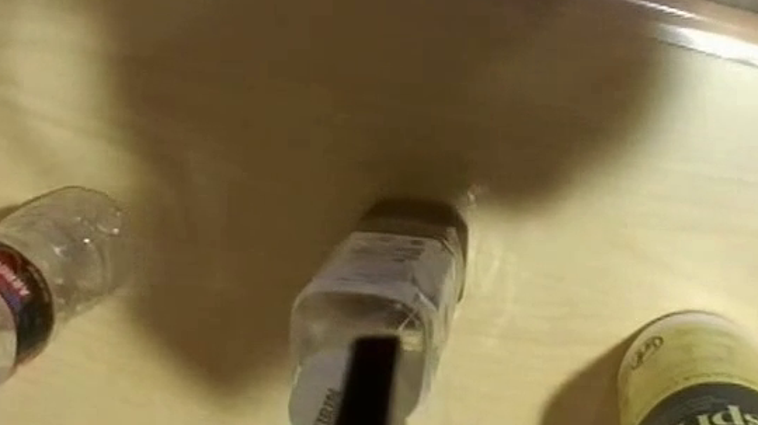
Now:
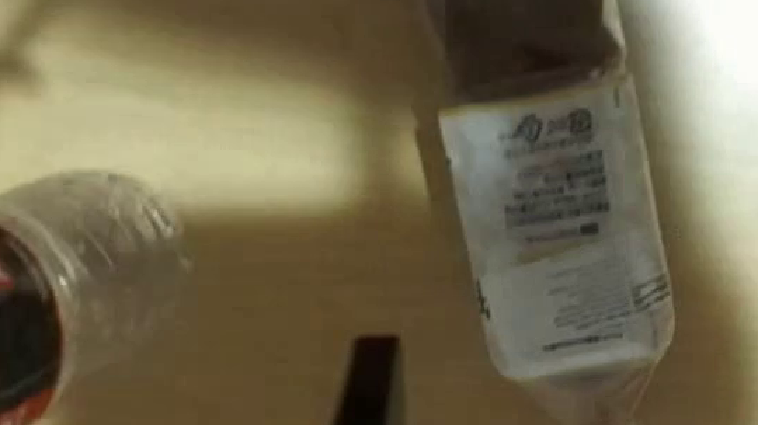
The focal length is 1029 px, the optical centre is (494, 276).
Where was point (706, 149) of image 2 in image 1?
[464, 241]
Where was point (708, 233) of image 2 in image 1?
[459, 291]
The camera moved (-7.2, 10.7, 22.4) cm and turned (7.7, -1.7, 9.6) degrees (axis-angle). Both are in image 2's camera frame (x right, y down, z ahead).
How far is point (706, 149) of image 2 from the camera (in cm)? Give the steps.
In image 1: (464, 241)
Lens distortion: small
With the camera's turn undone = (464, 241) rotated by (-7.7, 1.7, -9.6) degrees = (501, 382)
Shift in y = 382 - 149 = 233 px
Pixels from centre = 382 - 276 = 106 px
Depth = (focal length × move down - pixels from centre × move ahead) / shift = (1029 × 10.7 - 106 × 22.4) / 233 = (11010.3 - 2374.4) / 233 = 8635.9 / 233 = 37.1 cm
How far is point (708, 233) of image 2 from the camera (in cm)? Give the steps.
In image 1: (459, 291)
Lens distortion: small
With the camera's turn undone = (459, 291) rotated by (-7.7, 1.7, -9.6) degrees = (504, 433)
Shift in x = 504 - 708 = -204 px
Pixels from centre = 504 - 494 = 10 px
Depth = (focal length × move right - pixels from centre × move ahead) / shift = (1029 × (-7.2) - 10 × 22.4) / (-204) = (-7408.8 - 224) / (-204) = -7632.8 / (-204) = 37.4 cm
